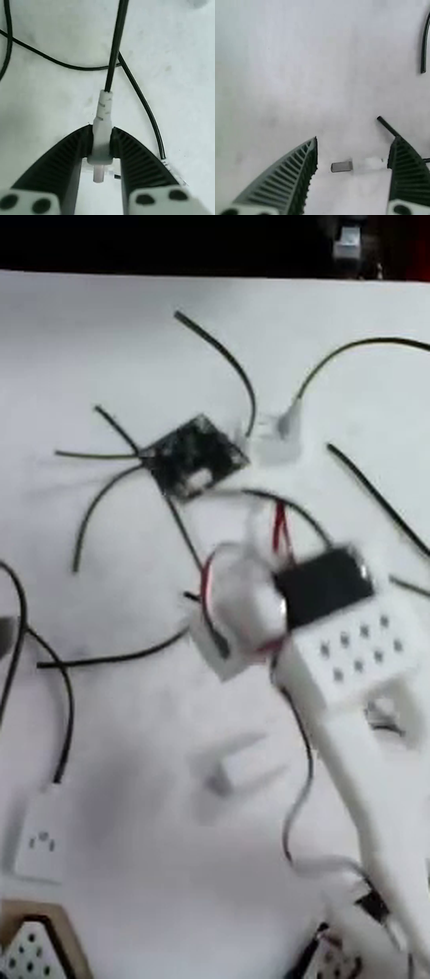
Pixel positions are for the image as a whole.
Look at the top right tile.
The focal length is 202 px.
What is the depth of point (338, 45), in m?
0.177
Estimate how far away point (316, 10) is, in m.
0.183
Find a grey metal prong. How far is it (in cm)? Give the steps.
Location: (342, 167)
Edge pixels: (330, 167), (352, 165)
Apparent size = sqrt((352 - 330)^2 + (167 - 165)^2) = 22 px
True size: about 1.8 cm
Depth = focal length * true size / apparent size = 202 * 1.8 / 22 = 16.5 cm
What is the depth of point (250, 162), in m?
0.171
